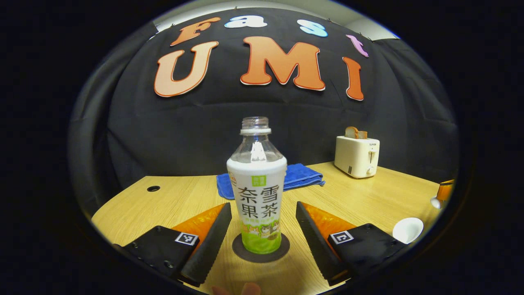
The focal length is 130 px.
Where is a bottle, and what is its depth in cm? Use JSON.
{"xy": [257, 163], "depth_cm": 10.6}
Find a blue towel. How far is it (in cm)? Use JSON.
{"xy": [303, 176], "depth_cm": 41.7}
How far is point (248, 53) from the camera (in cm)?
42.3
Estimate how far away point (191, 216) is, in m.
0.239
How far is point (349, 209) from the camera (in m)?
0.238
